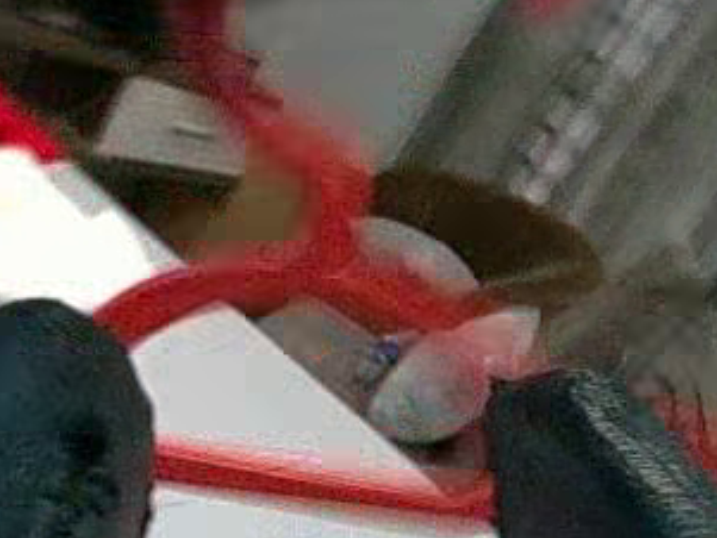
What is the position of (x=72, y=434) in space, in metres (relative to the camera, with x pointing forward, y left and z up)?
(0.072, 0.022, -0.013)

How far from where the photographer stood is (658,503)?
0.07 metres

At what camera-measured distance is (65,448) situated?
2.76 inches

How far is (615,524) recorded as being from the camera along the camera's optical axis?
2.90 inches

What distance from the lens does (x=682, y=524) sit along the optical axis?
71mm

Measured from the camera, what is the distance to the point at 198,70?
0.403ft

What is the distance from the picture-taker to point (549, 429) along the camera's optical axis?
8.6 centimetres

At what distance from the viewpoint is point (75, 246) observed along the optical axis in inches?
28.64

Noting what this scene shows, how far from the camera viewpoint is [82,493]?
0.07m

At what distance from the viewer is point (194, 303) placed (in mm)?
141
